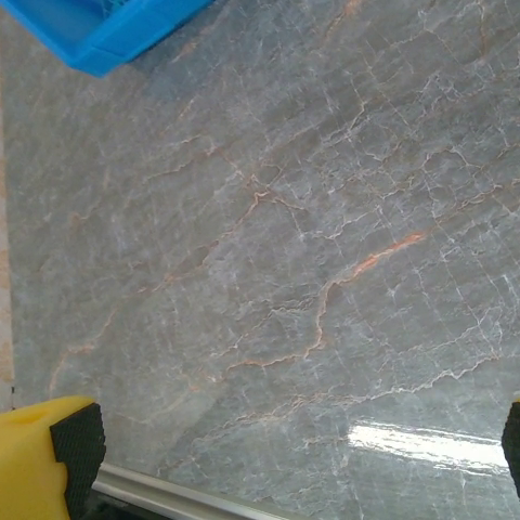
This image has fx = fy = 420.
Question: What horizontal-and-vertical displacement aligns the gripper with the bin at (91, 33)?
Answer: left by 7.9 in, up by 3.5 in

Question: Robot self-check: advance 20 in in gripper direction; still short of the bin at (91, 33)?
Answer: no

